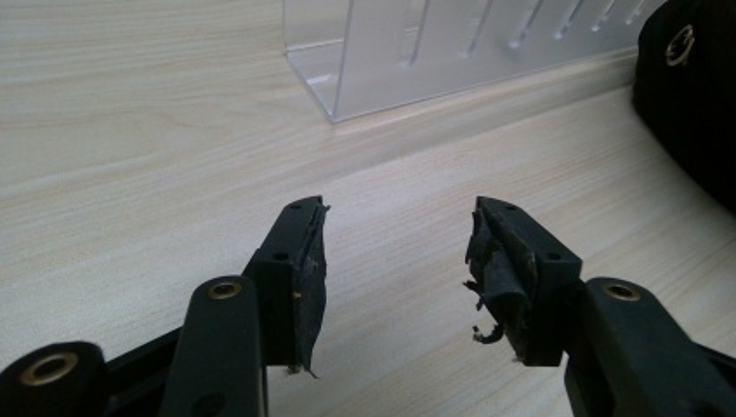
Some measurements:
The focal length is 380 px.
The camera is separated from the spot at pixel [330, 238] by 157 mm.
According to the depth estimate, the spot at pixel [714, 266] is 188 mm from the camera.
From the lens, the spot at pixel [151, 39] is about 207 mm away.
